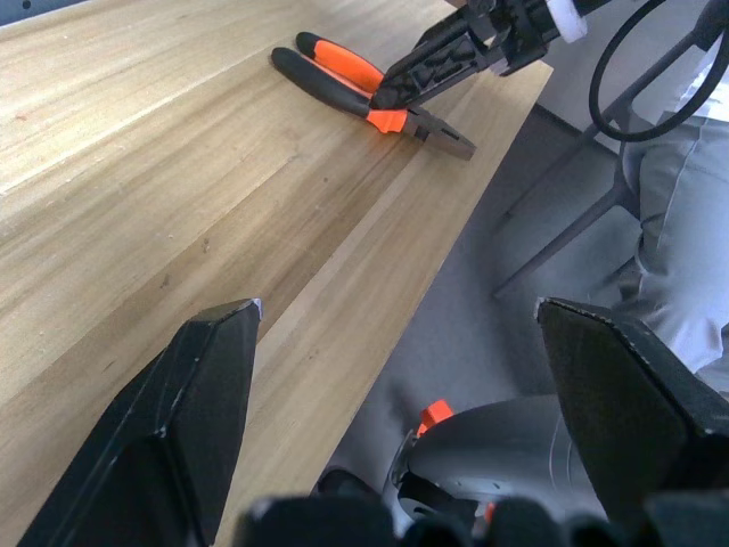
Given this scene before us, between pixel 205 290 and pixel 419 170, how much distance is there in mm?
164

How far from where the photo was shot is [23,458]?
152mm

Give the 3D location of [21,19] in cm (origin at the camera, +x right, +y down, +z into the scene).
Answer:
(-20.1, -15.2, 26.3)

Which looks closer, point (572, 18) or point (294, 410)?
point (294, 410)

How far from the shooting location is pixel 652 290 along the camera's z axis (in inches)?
26.81

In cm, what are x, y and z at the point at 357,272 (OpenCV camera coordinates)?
(-0.3, -0.2, 23.9)

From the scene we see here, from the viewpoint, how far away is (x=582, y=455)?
3.32 inches

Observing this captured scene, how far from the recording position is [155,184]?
229mm

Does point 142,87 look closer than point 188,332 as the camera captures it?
No

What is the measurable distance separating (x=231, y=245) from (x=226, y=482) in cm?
16.0

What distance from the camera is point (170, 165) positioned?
238mm

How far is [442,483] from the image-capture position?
1.454 feet

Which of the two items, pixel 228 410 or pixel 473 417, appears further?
pixel 473 417

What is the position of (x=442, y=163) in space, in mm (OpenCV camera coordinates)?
(56, -79, 312)

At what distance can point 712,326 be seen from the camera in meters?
0.62

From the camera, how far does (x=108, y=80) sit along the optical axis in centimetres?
25.8

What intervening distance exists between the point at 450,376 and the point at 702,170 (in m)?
0.59

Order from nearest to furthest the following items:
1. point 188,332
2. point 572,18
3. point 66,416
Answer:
1. point 188,332
2. point 66,416
3. point 572,18

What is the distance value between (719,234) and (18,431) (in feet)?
2.75

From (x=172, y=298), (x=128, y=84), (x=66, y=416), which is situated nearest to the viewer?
(x=66, y=416)

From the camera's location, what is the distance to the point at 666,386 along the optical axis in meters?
0.07

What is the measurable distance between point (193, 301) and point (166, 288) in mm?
13

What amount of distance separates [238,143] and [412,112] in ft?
0.40
